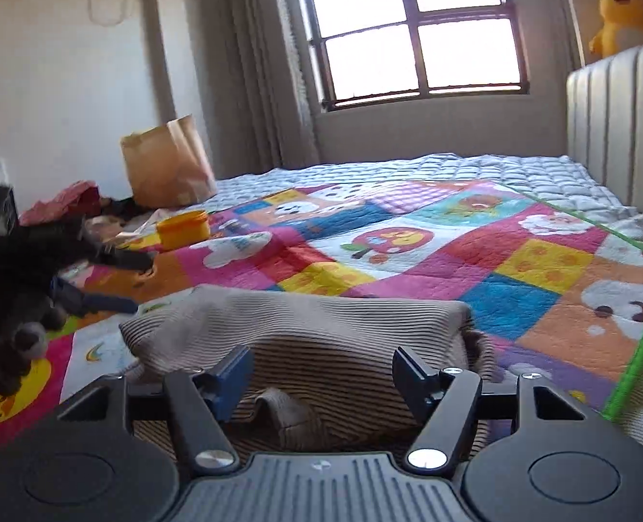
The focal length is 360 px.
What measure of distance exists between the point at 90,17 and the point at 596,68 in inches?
88.91

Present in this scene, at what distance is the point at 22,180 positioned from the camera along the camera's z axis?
118.2 centimetres

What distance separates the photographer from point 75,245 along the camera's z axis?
20.7cm

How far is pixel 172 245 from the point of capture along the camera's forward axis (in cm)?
73.7

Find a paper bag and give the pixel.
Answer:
(167,167)

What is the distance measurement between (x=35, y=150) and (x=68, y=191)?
37.6cm

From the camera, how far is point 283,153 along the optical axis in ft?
8.085

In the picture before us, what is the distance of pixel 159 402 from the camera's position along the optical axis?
8.1 cm

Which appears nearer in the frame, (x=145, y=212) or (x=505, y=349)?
(x=505, y=349)

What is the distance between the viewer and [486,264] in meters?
0.412

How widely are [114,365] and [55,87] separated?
1.725m

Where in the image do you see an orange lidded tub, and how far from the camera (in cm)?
(184, 228), 73.4 cm

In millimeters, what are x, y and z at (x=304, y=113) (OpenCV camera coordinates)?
(-115, -1004, 2326)

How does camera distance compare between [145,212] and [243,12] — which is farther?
[243,12]

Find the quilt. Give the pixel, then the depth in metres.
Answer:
[534,259], 0.388 metres

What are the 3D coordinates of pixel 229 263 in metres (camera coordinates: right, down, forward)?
(-0.146, 0.004, 0.561)

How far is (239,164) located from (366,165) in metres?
1.462

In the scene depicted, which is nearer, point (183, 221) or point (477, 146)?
point (183, 221)

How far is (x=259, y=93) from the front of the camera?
2347 mm

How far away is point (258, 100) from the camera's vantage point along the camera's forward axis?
7.780ft
